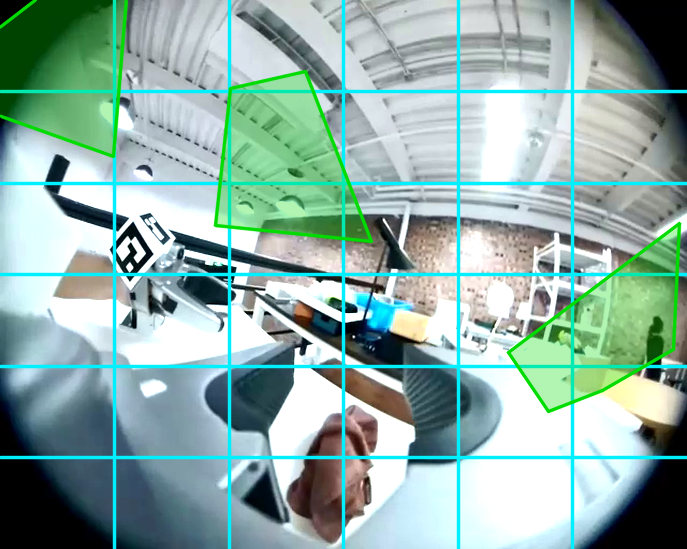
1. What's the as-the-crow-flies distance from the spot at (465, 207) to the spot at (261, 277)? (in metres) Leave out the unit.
6.00
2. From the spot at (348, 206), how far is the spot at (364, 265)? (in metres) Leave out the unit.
1.41
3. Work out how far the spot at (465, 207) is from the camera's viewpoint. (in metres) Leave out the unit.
2.19
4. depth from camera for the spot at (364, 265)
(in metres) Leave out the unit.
3.08
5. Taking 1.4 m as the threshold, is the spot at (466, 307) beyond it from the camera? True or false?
False.
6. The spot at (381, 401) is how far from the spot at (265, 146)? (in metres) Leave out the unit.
3.76
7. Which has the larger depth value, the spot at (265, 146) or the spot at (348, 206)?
spot at (348, 206)
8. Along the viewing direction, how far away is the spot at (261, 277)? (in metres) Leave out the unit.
5.36
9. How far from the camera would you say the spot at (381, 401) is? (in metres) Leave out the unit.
1.13
